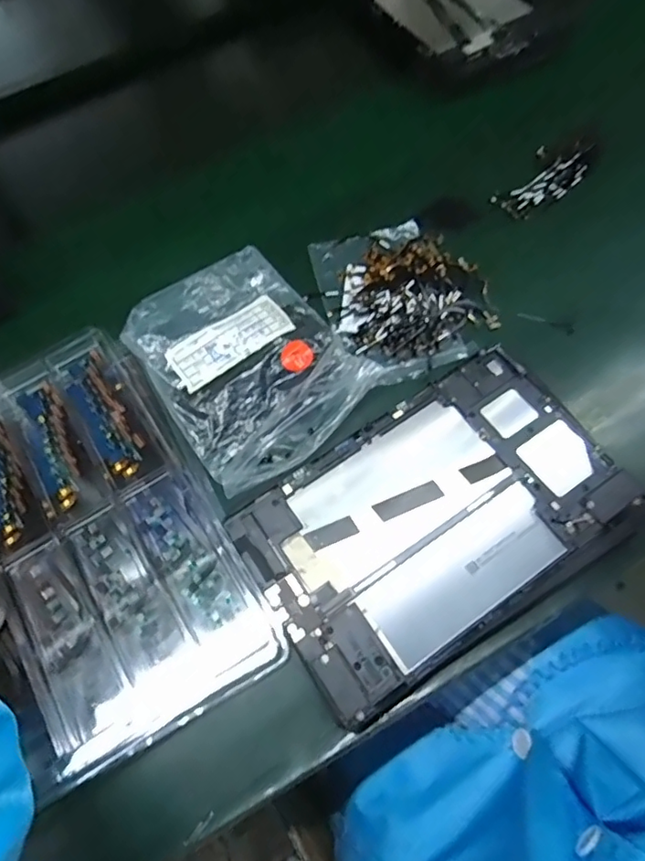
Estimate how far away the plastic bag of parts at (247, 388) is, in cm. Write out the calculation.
Opposite edges: (189, 276), (310, 457)
True size ≈ 16.7 cm
Apparent size = √((310 - 189)² + (457 - 276)²) = 218 px
Focal length ≈ 550 px
Depth = focal length · true size / apparent size = 550 · 16.7 / 218 = 42.1 cm
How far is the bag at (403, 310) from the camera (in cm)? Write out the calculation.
Opposite edges: (379, 229), (436, 368)
True size ≈ 12.6 cm
Apparent size = √((436 - 379)² + (368 - 229)²) = 150 px
Depth = focal length · true size / apparent size = 550 · 12.6 / 150 = 46.2 cm
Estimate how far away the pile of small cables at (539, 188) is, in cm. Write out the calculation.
Opposite edges: (584, 143), (511, 218)
True size ≈ 9.6 cm
Apparent size = √((584 - 511)² + (218 - 143)²) = 105 px
Depth = focal length · true size / apparent size = 550 · 9.6 / 105 = 50.3 cm
